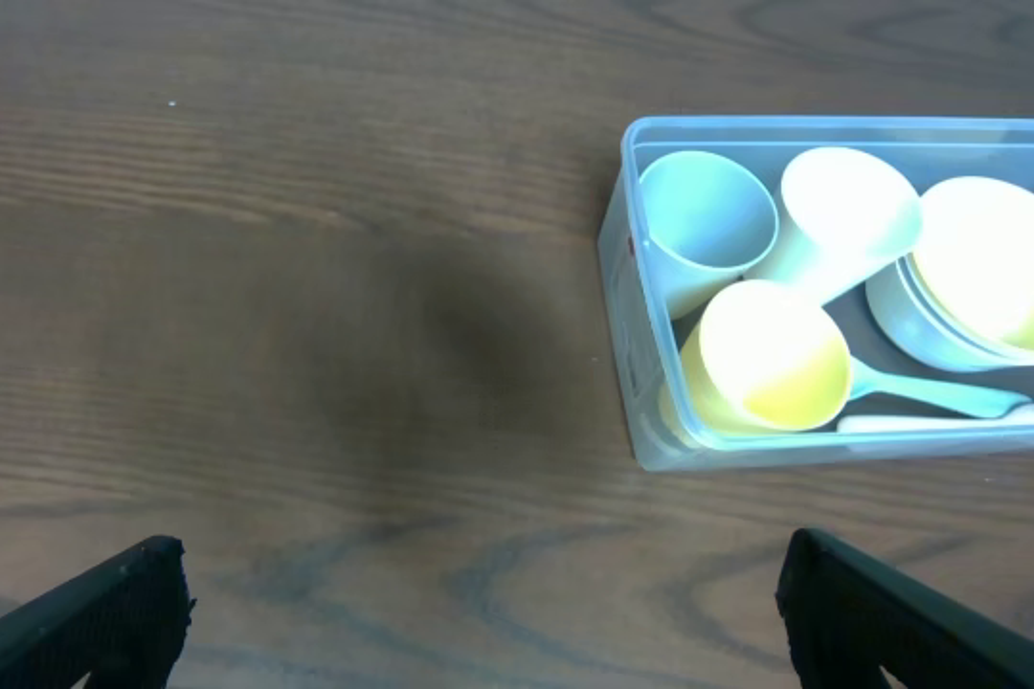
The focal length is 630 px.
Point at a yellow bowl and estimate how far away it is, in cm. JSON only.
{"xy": [996, 251], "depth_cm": 37.8}
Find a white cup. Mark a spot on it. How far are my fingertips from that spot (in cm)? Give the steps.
Where the fingertips would meet: pixel (464, 565), depth ~ 9.5 cm
White cup: pixel (847, 200), depth ~ 33.9 cm
Forward = object depth - fingertip depth = 33.9 - 9.5 = 24.4 cm
Right of the fingertips ~ 20.7 cm
Down from the fingertips ~ -11.3 cm
Distance = sqrt(forward**2 + right**2 + down**2) = sqrt(24.4**2 + 20.7**2 + (-11.3)**2) = 33.9 cm
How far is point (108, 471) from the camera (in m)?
0.333
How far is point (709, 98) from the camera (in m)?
0.483
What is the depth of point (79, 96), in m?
0.435
